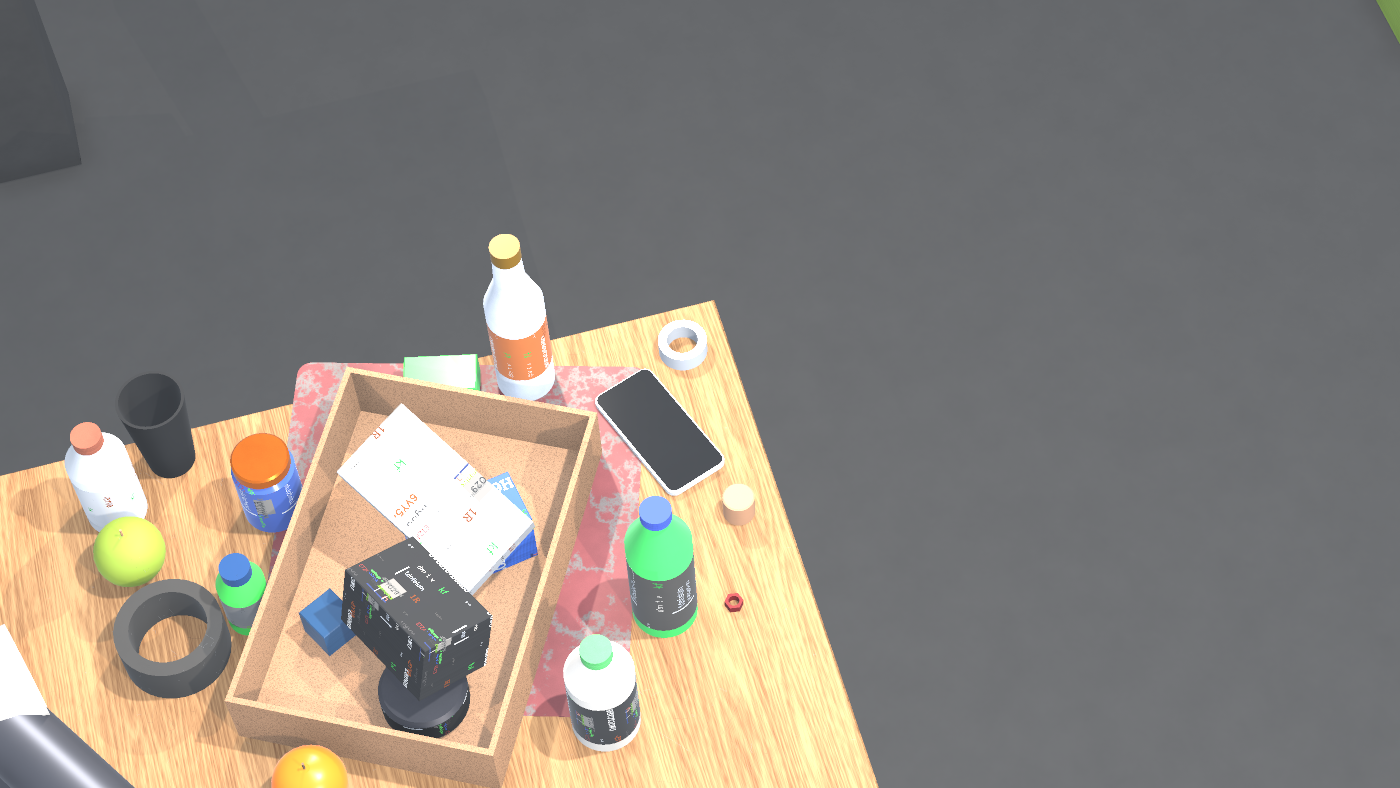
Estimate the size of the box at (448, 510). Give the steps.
True span ≈ 17.5 cm
Edge pixels: (368, 438), (503, 560)
Apparent span = √((503 - 368)² + (560 - 438)²) = 182 px
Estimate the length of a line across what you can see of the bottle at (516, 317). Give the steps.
True span ≈ 5.9 cm
Edge pixels: (486, 322), (545, 313)
Apparent span = √((545 - 486)² + (322 - 313)²) = 60 px
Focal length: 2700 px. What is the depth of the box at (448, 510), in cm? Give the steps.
Distance from the camera = focal length · true span / apparent span = 2700 · 17.5 / 182 = 259.6 cm
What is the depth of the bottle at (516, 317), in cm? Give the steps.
Distance from the camera = focal length · true span / apparent span = 2700 · 5.9 / 60 = 265.5 cm
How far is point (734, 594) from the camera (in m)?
2.633
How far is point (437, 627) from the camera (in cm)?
249.1
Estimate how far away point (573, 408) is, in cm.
267.6
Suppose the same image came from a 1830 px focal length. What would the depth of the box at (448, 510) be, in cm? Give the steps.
Distance from the camera = focal length · true span / apparent span = 1830 · 17.5 / 182 = 176.0 cm
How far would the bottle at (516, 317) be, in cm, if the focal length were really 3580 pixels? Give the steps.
Distance from the camera = focal length · true span / apparent span = 3580 · 5.9 / 60 = 352.0 cm
